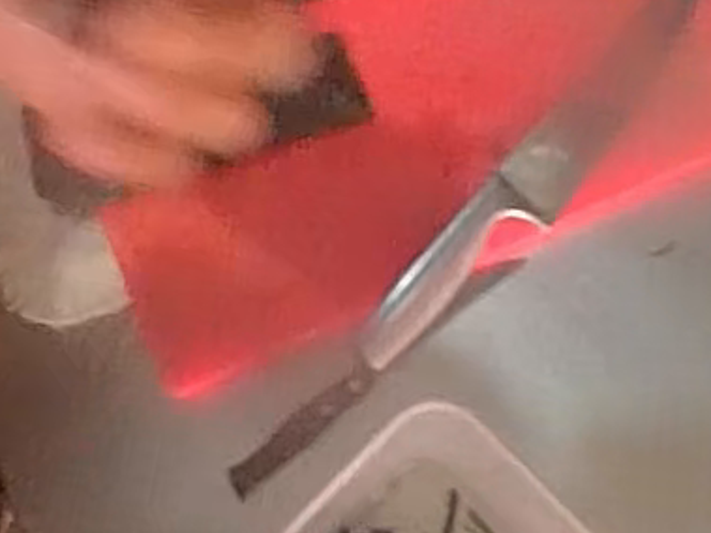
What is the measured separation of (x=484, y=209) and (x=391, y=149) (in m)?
0.06

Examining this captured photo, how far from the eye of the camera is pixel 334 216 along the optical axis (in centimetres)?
62.8

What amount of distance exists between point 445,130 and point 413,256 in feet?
0.25

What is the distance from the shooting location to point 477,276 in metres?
0.64

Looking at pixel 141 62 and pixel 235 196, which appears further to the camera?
pixel 235 196

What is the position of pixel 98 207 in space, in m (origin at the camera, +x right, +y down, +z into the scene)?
(-0.143, -0.033, 0.631)

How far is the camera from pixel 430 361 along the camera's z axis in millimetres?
632

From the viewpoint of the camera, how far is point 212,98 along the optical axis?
10.58 inches

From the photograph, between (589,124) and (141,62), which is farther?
(589,124)

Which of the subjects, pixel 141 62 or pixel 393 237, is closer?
pixel 141 62

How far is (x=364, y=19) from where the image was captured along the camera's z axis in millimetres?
656

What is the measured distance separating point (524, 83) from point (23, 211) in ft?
0.97

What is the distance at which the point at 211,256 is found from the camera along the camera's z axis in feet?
2.02

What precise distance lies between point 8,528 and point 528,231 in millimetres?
321

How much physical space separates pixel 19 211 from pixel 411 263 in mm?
226

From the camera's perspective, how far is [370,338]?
0.60 meters

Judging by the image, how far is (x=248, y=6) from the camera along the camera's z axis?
0.26m

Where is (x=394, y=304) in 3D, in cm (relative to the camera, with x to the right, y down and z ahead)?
(2.1, 2.0, 60.7)

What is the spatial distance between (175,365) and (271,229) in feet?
0.29

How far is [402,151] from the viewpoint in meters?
0.64

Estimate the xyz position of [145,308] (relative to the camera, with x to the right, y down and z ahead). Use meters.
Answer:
(-0.113, 0.022, 0.616)
